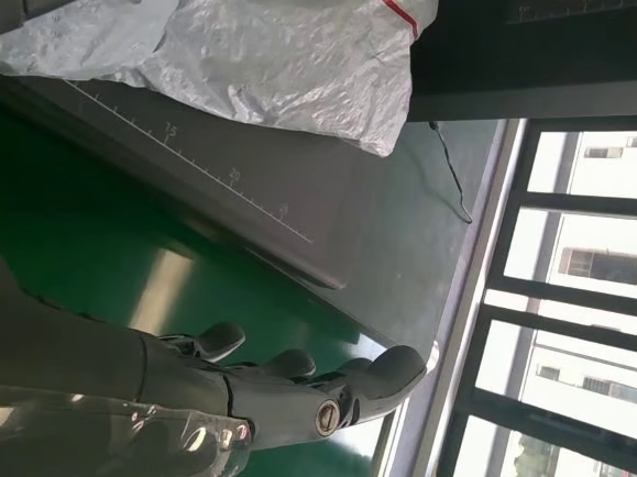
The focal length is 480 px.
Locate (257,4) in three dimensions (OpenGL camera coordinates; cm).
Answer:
(-2.9, 11.2, -22.5)

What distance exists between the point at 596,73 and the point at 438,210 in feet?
0.976

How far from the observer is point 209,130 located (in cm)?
25.8

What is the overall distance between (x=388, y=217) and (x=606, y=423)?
2443mm

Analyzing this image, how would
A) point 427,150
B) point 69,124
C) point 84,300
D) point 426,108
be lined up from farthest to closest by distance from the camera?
point 427,150, point 426,108, point 84,300, point 69,124

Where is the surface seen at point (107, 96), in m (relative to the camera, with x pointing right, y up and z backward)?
(-0.096, 0.065, -0.210)

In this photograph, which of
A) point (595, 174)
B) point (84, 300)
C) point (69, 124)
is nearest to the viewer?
point (69, 124)

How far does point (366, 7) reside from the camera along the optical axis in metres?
0.249

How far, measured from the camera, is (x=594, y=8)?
1.019 feet

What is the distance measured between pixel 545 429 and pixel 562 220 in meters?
1.178

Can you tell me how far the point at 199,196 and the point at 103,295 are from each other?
0.296ft

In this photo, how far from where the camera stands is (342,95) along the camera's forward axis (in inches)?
10.89

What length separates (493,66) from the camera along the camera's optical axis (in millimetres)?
335

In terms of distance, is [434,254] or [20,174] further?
[434,254]

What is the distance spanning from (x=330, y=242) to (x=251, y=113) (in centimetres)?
13.2

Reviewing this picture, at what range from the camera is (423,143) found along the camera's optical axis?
52.2 cm

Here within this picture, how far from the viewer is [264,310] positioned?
1.328 feet

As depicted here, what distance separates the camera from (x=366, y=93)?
28.6cm

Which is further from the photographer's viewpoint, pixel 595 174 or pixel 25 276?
pixel 595 174

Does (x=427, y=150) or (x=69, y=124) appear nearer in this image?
(x=69, y=124)

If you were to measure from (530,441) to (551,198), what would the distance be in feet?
4.463

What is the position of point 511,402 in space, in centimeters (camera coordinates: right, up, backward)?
(100.9, -86.4, -251.8)

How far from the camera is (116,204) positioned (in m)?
0.277
